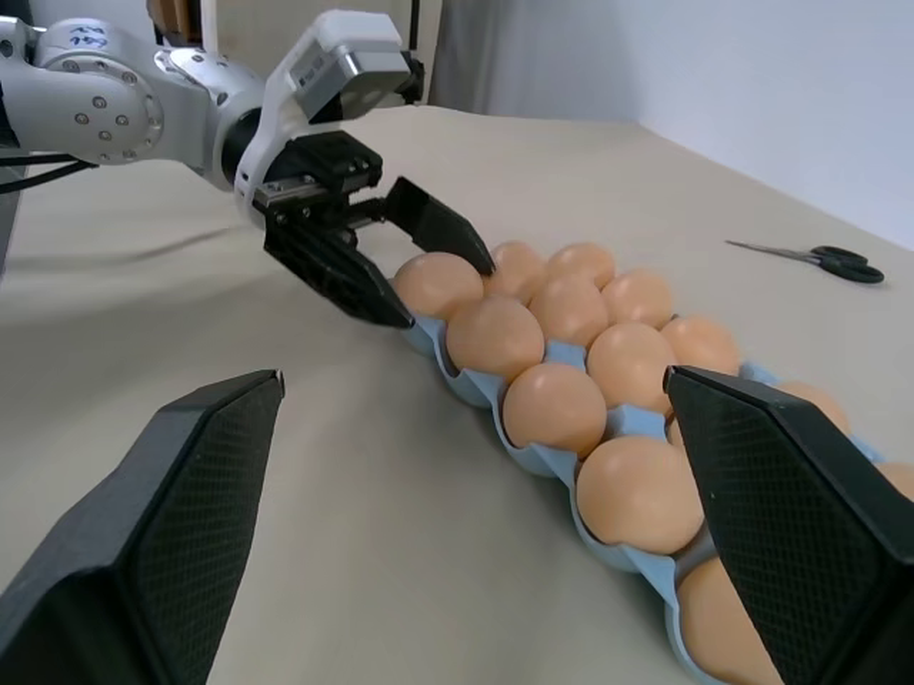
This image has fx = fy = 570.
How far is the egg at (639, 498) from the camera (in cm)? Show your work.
Actual size ~ 3.5 cm
Endpoints: (631, 546), (651, 439)
Size in pixels = sqrt((651 - 631)**2 + (546 - 439)**2) = 109 px
Depth = focal length * actual size / size in pixels = 570 * 3.5 / 109 = 18.3 cm
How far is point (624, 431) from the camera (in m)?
0.217
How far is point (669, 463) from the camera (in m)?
0.184
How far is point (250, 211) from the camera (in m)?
0.274
